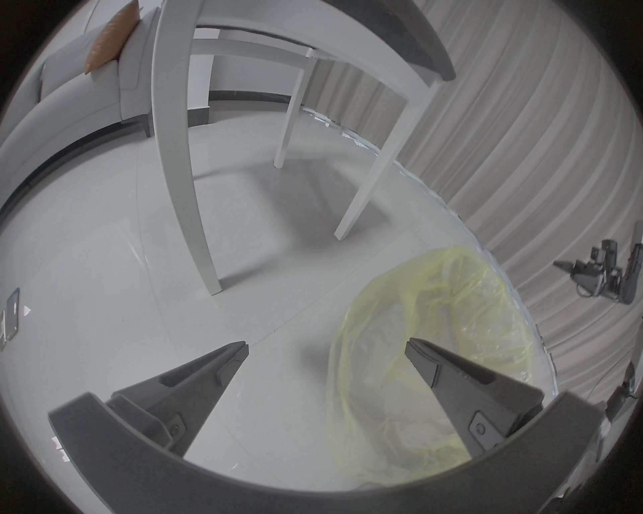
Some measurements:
Q1. The spot at pixel [289, 197] or the spot at pixel [280, 297], farther from camera?
A1. spot at pixel [289, 197]

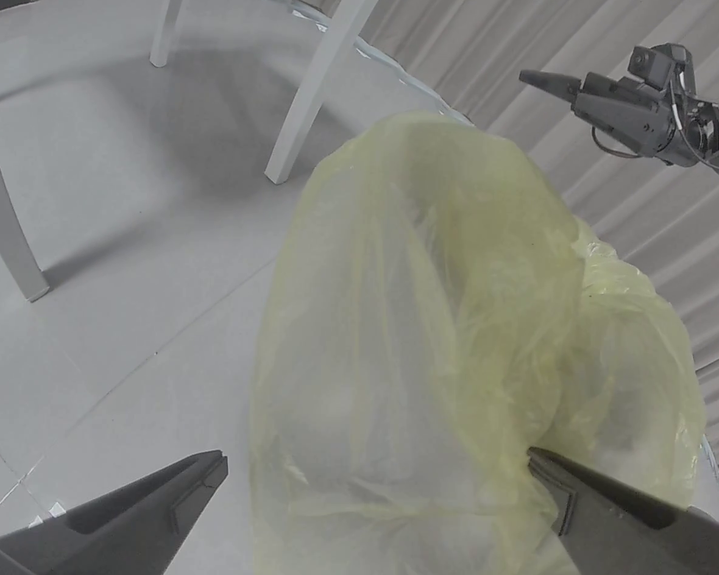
Q2. The spot at pixel [111, 485] or the spot at pixel [526, 91], farther from camera?
A2. spot at pixel [526, 91]

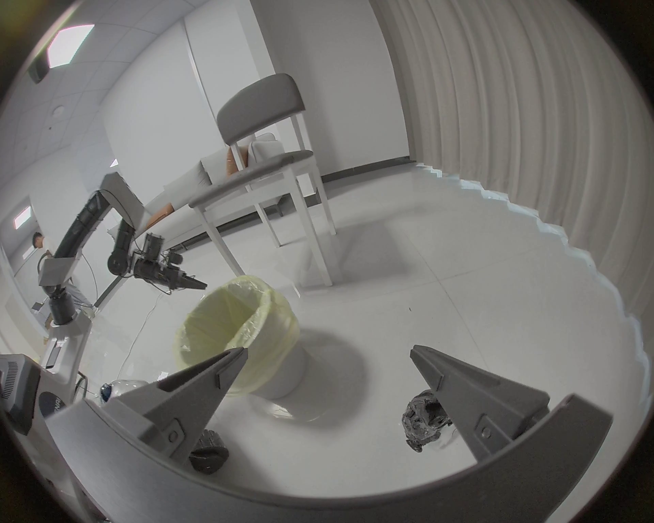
Q3. The spot at pixel [478, 286] or the spot at pixel [468, 335], farther from camera?
A3. spot at pixel [478, 286]

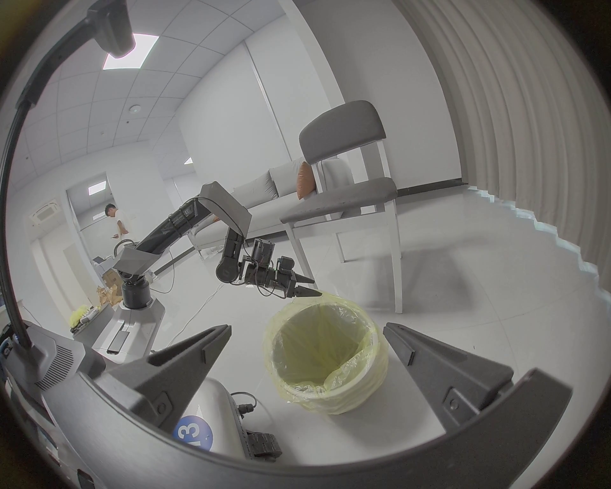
Q4. The spot at pixel [197, 265] or the spot at pixel [408, 129], farther from camera?
A4. spot at pixel [197, 265]

